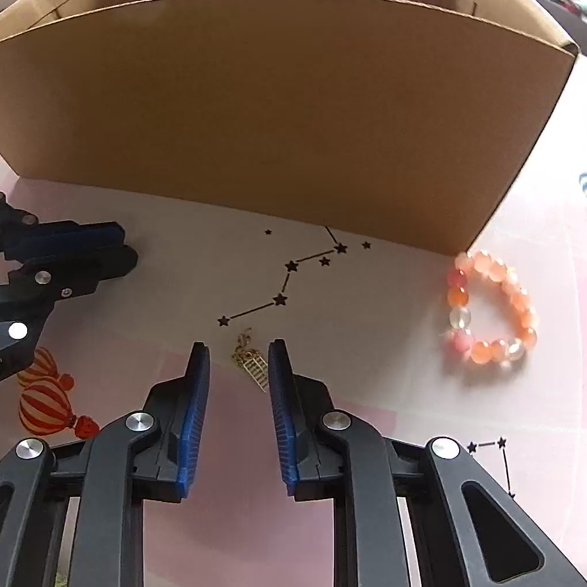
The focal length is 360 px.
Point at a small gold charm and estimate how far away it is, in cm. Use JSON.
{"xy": [244, 356], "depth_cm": 14.4}
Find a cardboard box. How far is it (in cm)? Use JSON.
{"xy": [366, 82], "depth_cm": 9.0}
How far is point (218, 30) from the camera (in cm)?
9.0
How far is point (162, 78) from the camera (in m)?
0.12
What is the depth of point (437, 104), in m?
0.09
